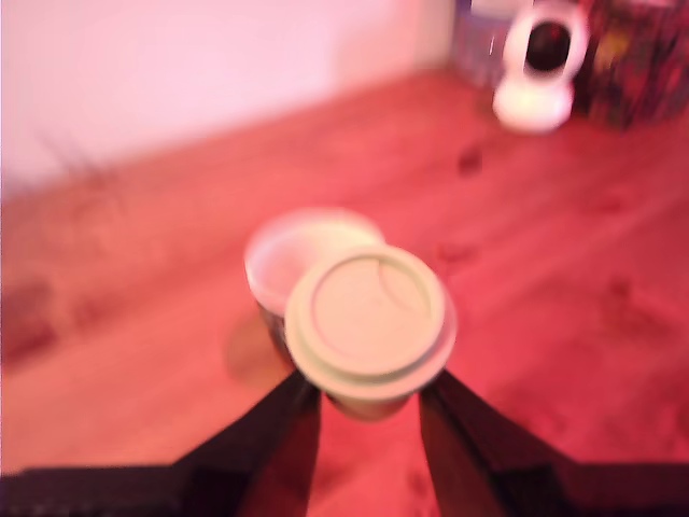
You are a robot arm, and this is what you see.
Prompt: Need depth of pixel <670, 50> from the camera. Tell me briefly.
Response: Roughly 55.8cm.

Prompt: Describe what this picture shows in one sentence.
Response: A dark two-fingered gripper holds a small round object with a pale, rimmed top, like a coffee capsule, in front of a cup on a wooden surface under reddish light, with a rounded camera-like device in the background.

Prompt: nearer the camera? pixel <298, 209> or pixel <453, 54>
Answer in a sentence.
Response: That would be pixel <298, 209>.

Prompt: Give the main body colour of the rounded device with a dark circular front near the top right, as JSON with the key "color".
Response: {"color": "white"}

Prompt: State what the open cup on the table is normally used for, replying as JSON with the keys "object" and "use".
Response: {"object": "cup", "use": "holding a drink"}

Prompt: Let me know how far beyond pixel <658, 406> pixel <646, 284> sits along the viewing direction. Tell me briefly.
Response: Around 8.4cm, I think.

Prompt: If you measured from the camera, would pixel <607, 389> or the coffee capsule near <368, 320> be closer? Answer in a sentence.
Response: The nearer one is the coffee capsule near <368, 320>.

